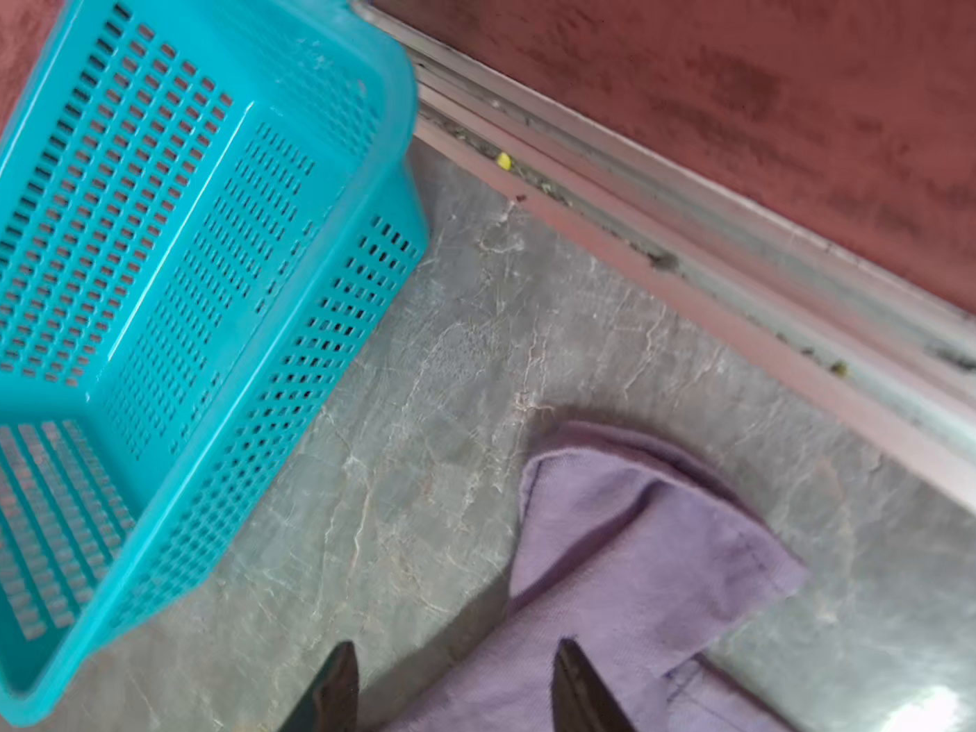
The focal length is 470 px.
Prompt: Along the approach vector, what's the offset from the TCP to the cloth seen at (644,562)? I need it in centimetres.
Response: 10.7 centimetres

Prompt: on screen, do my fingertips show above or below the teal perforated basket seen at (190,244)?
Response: below

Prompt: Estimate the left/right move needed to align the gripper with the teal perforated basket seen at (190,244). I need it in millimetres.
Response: 206 millimetres to the left

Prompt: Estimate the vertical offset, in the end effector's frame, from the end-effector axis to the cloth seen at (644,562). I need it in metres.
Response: 0.072 metres down

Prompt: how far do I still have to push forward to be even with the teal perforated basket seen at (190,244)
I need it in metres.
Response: 0.317 metres

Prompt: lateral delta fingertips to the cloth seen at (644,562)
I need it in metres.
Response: 0.091 metres to the right

